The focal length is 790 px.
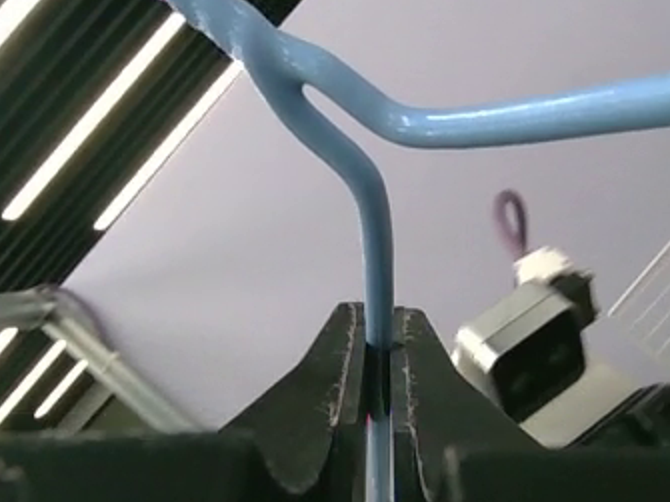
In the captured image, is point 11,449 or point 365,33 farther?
point 365,33

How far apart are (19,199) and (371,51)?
274.1 centimetres

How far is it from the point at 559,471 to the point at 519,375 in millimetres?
254

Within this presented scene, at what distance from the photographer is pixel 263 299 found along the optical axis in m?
0.93

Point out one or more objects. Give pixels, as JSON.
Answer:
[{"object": "hanger", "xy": [595, 105]}]

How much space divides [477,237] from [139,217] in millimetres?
402

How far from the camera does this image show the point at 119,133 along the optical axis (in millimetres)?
3662

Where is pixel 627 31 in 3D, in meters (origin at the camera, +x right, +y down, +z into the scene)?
(0.342, -0.257, 0.882)

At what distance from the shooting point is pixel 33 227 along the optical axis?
3.65 meters

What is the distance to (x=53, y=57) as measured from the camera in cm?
289.4

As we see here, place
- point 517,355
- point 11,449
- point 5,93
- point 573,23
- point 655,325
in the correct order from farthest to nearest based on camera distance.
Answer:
point 5,93 → point 573,23 → point 655,325 → point 517,355 → point 11,449

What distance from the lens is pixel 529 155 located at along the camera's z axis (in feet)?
2.94

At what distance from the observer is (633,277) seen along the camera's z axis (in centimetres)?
88.2

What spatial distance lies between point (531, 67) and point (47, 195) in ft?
10.02

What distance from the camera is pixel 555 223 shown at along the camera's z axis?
2.927 feet

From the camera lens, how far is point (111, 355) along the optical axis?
94.2 cm

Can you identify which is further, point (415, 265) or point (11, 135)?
point (11, 135)

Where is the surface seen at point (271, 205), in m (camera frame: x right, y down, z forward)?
(-0.074, -0.055, 0.932)
